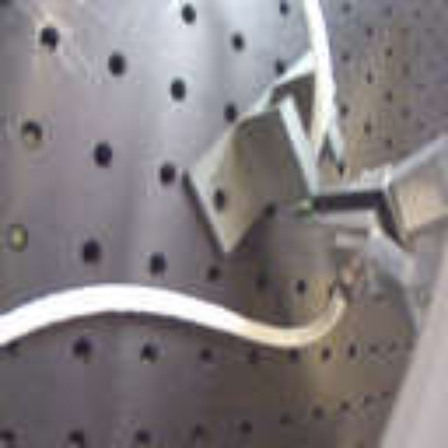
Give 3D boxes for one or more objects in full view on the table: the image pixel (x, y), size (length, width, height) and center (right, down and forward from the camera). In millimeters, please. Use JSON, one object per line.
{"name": "gray metal angle bracket", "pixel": [267, 159], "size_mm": [77, 28, 27], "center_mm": [24, -25, 140]}

